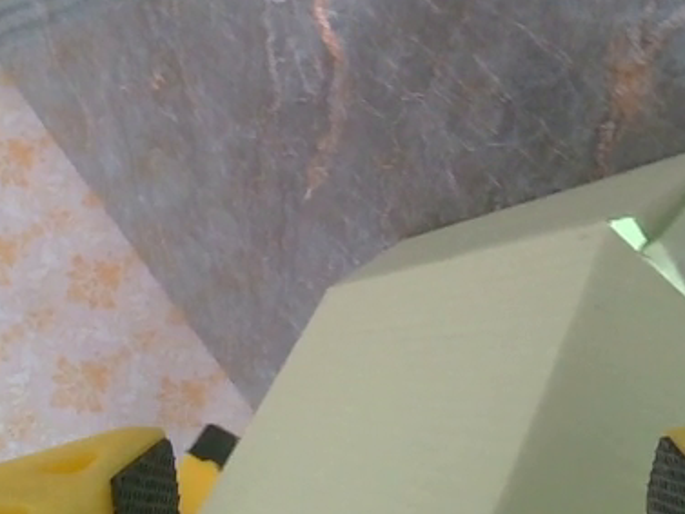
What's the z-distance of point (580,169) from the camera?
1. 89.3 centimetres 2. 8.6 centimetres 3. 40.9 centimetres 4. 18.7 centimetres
4.

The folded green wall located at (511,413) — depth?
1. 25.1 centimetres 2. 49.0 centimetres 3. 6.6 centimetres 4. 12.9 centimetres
4.

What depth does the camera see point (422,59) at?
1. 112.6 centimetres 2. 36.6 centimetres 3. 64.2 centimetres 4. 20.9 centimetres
4.

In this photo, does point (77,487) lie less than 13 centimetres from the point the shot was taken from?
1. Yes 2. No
1.

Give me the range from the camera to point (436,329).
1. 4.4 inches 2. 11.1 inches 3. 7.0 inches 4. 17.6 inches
3.

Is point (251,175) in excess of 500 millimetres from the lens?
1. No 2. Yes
1.

